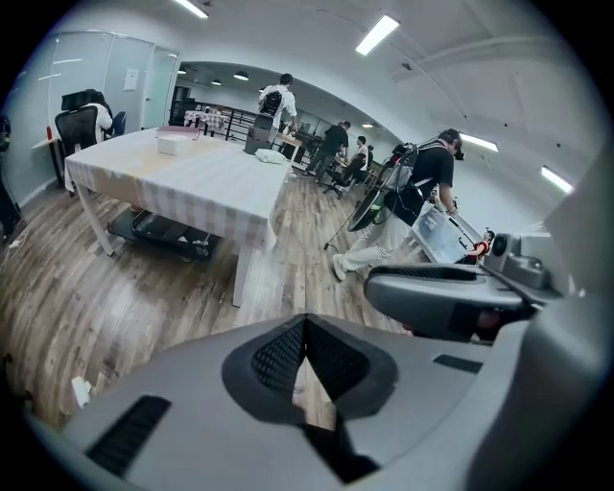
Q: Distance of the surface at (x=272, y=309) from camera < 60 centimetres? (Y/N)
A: N
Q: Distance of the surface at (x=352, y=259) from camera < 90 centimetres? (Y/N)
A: N
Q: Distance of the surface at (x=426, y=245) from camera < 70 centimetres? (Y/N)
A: N
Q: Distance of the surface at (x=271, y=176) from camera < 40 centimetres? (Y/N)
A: N
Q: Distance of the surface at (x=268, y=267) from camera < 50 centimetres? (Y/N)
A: N
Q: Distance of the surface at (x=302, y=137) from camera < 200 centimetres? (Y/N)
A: N
